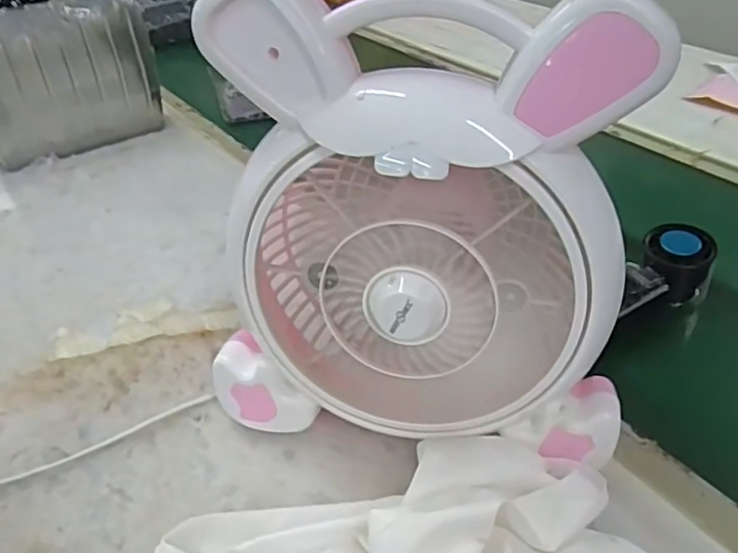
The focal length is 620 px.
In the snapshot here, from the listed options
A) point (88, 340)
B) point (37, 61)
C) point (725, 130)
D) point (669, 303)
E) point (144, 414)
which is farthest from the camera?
point (725, 130)

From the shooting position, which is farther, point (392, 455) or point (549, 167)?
point (392, 455)

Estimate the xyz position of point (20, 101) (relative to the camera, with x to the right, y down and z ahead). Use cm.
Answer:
(-37.9, -19.3, 70.3)

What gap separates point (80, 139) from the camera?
0.75 m

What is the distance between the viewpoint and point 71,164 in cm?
74.1

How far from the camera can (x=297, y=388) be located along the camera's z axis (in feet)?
1.29

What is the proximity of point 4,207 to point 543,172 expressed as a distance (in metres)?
0.60

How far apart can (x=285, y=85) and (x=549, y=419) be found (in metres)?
0.23

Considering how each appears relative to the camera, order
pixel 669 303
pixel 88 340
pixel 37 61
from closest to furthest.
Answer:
pixel 88 340 < pixel 669 303 < pixel 37 61

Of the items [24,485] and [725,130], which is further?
[725,130]

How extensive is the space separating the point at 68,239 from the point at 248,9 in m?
0.41

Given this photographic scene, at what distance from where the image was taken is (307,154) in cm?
31.0

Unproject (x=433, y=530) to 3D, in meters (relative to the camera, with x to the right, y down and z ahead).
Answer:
(0.031, 0.121, 0.299)

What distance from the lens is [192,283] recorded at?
52.5 cm

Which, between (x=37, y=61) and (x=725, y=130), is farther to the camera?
(x=725, y=130)

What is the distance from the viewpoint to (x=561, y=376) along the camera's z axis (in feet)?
1.11

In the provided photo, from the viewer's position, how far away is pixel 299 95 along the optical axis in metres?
0.31

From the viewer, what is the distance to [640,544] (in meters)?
0.34

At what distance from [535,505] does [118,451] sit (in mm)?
256

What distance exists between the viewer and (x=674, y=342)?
1.860ft

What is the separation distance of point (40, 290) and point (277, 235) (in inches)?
10.43

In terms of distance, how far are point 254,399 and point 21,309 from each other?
0.26 m

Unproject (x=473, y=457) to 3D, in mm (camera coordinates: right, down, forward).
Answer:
(60, 103, 353)
